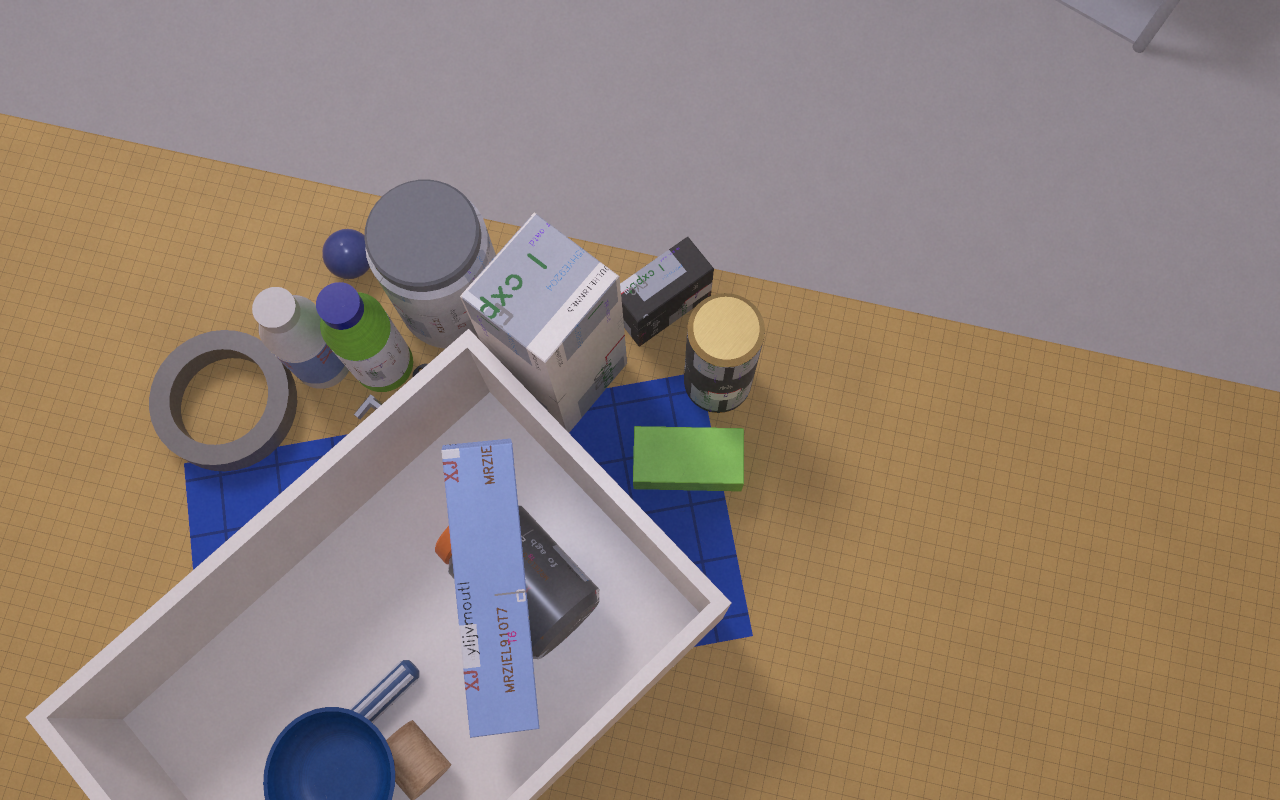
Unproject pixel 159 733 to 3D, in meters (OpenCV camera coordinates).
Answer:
(-0.352, 0.244, 0.902)

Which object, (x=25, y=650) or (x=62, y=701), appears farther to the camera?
(x=25, y=650)

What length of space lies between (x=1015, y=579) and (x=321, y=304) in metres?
0.544

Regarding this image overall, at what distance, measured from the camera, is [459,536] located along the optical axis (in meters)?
0.811

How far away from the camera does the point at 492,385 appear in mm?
909

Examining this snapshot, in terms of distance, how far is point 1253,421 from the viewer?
3.129 ft

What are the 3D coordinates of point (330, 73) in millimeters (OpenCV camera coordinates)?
(-500, -528, 1993)

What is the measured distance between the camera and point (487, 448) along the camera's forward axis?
81.0 cm

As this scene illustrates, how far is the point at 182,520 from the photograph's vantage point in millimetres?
947

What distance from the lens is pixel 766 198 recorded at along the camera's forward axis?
1925 mm

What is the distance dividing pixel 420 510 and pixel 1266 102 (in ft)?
5.369

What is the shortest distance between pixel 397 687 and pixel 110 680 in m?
0.192

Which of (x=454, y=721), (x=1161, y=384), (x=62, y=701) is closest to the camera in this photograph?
(x=62, y=701)

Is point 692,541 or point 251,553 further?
point 692,541

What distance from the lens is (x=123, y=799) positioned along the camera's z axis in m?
0.795

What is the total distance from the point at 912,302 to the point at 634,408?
101.7 centimetres

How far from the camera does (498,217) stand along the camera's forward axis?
6.312ft
